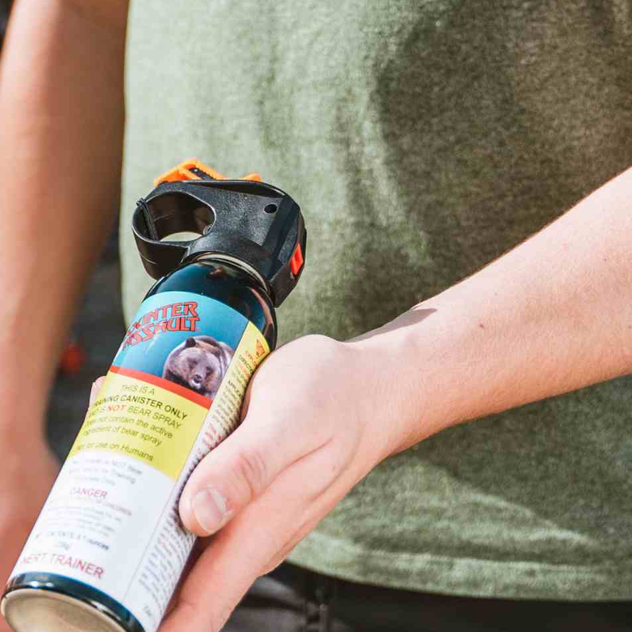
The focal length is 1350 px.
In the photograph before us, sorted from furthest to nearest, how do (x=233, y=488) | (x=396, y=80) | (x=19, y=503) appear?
(x=19, y=503) > (x=396, y=80) > (x=233, y=488)

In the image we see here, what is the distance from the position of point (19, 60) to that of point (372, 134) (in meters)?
0.44

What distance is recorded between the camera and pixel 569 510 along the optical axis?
1070 mm

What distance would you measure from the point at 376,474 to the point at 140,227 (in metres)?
0.34

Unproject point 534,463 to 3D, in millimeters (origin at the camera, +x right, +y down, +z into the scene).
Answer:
(171, 117, 1078)

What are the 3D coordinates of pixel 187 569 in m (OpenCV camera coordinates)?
(-0.08, 0.15, 0.79)

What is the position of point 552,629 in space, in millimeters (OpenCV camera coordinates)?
(189, 251, 1097)

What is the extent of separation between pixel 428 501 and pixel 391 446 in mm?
301

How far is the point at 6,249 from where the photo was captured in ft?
4.28

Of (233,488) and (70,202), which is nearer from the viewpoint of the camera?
(233,488)

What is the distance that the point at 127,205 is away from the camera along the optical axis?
1231 mm

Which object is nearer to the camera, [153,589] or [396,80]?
[153,589]

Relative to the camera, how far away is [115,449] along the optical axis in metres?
0.75

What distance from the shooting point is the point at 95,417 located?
2.53ft

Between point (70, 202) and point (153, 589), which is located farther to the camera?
point (70, 202)

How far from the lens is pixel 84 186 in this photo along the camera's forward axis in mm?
1318

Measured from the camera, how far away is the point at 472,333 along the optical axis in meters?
0.82

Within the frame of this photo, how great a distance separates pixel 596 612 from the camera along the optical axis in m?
1.09

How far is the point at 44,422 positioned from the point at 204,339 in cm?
56

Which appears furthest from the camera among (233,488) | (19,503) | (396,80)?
(19,503)

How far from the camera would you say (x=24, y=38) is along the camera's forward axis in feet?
4.30

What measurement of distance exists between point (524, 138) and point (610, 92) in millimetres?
71

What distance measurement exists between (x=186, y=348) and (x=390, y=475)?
382 millimetres
